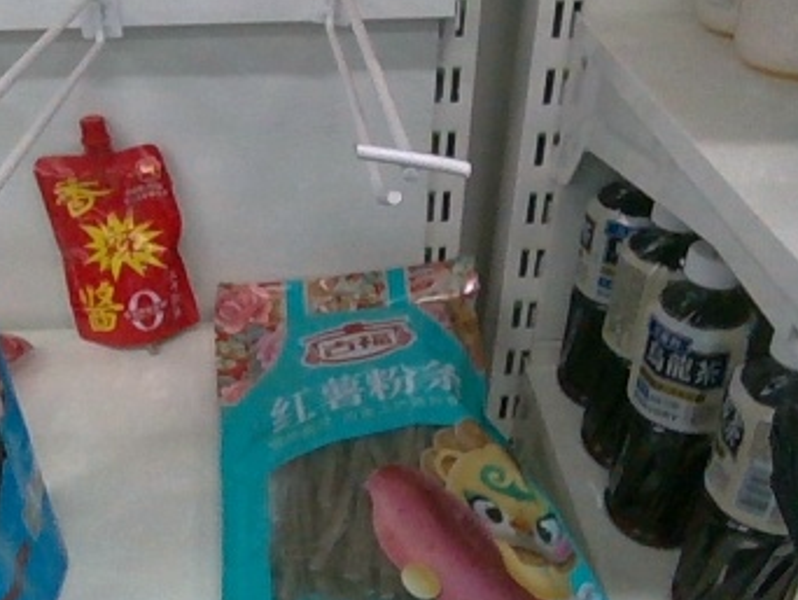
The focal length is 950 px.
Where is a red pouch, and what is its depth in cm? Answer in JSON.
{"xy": [113, 204], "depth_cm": 68.5}
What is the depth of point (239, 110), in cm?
66.9
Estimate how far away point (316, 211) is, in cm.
71.6
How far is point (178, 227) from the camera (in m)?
0.700
